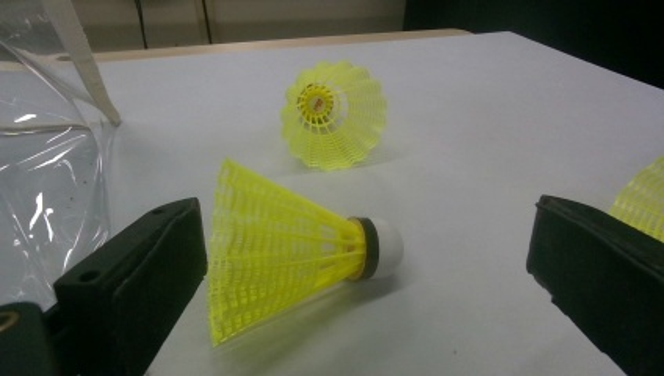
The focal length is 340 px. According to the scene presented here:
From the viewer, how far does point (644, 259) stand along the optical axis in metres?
0.061

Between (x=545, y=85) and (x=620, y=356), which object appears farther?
(x=545, y=85)

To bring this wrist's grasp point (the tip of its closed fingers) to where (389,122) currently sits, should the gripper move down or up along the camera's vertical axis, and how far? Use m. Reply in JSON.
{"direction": "up", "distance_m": 0.059}

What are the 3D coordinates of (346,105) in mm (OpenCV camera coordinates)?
(10, -55, 228)

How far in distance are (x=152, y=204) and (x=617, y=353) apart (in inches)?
7.69

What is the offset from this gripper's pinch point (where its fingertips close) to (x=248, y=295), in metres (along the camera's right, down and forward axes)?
(-0.038, 0.029, 0.002)

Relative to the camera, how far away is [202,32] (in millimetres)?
1364

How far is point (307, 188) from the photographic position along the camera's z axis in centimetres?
20.1

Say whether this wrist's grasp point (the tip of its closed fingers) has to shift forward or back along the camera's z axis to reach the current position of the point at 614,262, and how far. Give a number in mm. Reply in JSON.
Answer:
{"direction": "back", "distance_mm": 48}

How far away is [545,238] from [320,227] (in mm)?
77

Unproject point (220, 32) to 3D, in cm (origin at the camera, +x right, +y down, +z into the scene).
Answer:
(-46.0, -64.0, 138.7)

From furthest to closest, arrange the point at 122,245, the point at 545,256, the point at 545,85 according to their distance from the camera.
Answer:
the point at 545,85, the point at 545,256, the point at 122,245

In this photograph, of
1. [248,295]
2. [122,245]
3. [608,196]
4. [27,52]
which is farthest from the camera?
[608,196]

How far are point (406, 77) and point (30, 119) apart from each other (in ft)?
1.005

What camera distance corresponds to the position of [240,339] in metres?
0.129

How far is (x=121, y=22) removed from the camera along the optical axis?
4.057ft

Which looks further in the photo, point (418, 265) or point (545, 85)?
point (545, 85)

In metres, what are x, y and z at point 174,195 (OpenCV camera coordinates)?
(-0.089, 0.004, 0.191)

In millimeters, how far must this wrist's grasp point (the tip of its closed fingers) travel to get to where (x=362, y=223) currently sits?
29

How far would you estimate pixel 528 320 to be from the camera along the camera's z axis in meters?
0.142

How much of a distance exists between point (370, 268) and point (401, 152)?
117 millimetres

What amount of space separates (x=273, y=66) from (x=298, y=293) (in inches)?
10.94

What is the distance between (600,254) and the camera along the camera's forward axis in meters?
0.068

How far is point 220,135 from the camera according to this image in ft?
0.794

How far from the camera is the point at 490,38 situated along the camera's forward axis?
0.459 metres

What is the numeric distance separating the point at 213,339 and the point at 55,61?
18.5 centimetres

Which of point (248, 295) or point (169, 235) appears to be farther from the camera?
point (248, 295)
